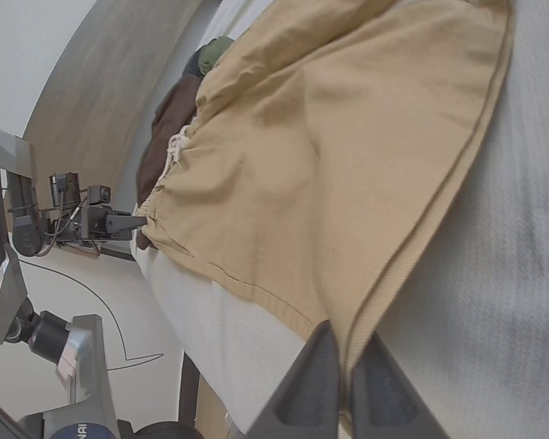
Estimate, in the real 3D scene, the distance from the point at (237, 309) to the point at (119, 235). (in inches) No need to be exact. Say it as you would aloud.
twelve inches
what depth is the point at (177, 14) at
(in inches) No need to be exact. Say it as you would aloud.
thirty-eight inches
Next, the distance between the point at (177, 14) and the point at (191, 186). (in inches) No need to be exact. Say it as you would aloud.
forty-four inches
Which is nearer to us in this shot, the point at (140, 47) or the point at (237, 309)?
the point at (237, 309)
